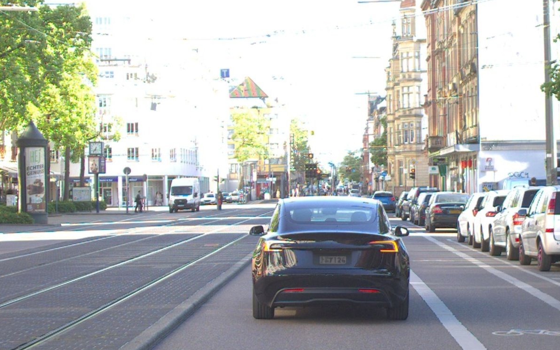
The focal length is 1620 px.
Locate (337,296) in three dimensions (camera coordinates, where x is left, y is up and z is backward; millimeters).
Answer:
(-632, -1330, -17716)

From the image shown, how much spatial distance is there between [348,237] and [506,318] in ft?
10.5

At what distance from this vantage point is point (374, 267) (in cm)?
1781

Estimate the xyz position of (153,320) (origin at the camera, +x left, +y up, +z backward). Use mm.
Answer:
(1462, -1679, -18766)

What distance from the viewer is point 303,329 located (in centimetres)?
1844

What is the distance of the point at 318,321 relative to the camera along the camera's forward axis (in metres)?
17.7

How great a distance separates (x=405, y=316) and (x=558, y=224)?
1217 centimetres

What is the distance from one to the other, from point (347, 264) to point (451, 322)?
2.25m

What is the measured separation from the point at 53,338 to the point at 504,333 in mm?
4966

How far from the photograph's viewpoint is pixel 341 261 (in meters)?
17.8

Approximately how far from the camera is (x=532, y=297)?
78.4 ft

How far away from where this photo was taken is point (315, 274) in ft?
58.3

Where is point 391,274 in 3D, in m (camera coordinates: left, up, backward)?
(-1.23, -1.09, -17.80)

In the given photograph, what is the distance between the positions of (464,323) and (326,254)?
2377 mm

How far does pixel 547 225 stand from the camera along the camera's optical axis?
31.3 metres

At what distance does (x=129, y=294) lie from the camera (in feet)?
78.9

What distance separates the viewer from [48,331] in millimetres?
17927

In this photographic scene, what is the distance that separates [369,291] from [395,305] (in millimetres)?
362
